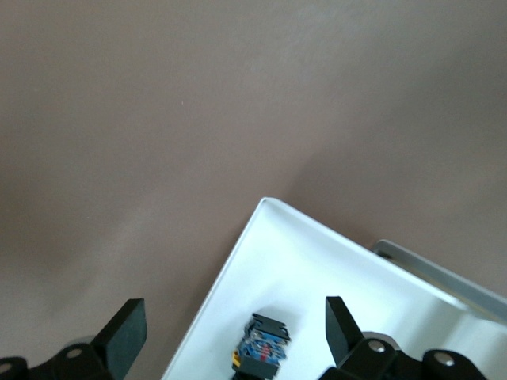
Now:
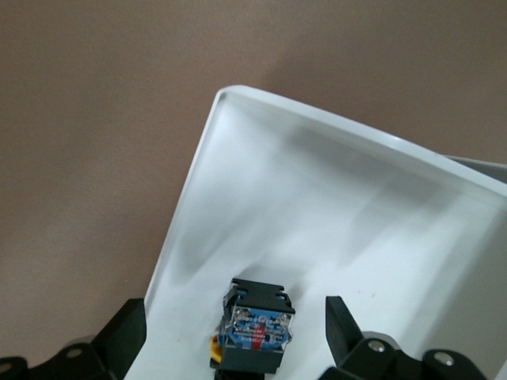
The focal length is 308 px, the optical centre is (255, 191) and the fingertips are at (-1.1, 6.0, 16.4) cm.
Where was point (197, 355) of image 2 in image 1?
[221, 363]
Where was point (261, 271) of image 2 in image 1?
[271, 311]
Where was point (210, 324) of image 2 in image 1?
[233, 342]
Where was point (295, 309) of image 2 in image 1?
[291, 339]
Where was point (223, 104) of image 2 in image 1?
[264, 205]
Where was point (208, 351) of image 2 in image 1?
[231, 359]
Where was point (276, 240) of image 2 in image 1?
[284, 292]
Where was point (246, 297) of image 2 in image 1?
[260, 325]
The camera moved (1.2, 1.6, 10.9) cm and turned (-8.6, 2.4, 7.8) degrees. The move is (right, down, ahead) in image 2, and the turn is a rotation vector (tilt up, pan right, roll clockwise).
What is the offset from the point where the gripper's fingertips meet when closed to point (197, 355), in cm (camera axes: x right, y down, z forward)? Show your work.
Same point in image 1: (221, 363)
Lens distortion: small
With the camera's turn undone = (221, 363) rotated by (8.6, -2.4, -7.8) degrees = (230, 311)
Shift in y = 311 - 355 = -44 px
Pixels from centre = 311 - 191 = 120 px
Depth = (focal length · move down - pixels from centre · move ahead) / shift = (308 · 1.6 - 120 · 10.9) / (-44) = (492.8 - 1308) / (-44) = -815.2 / (-44) = 18.5 cm
Right of the camera = (x - centre x) · depth / focal length = (197 - 255) · 18.5 / 308 = -3.5 cm
Down from the camera = (y - centre y) · depth / focal length = (355 - 191) · 18.5 / 308 = 9.9 cm
Offset = (right, down, depth) - fingertips = (-3.5, 9.9, 18.5) - (-1.1, 6.0, 16.4) = (-2.4, 3.9, 2.1) cm
Between the fingers? no
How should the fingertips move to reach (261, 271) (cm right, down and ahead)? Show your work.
Same point in image 1: (271, 311)
Lens distortion: small
With the camera's turn undone = (271, 311) rotated by (8.6, -2.4, -7.8) degrees = (270, 258)
Shift in y = 258 - 271 = -13 px
Pixels from centre = 258 - 191 = 67 px
Depth = (focal length · move down - pixels from centre · move ahead) / shift = (308 · 1.6 - 67 · 10.9) / (-13) = (492.8 - 730.3) / (-13) = -237.5 / (-13) = 18.3 cm
Right of the camera = (x - centre x) · depth / focal length = (261 - 255) · 18.3 / 308 = 0.4 cm
Down from the camera = (y - centre y) · depth / focal length = (271 - 191) · 18.3 / 308 = 4.8 cm
Offset = (right, down, depth) - fingertips = (0.4, 4.8, 18.3) - (-1.1, 6.0, 16.4) = (1.5, -1.2, 1.9) cm
Between the fingers? no
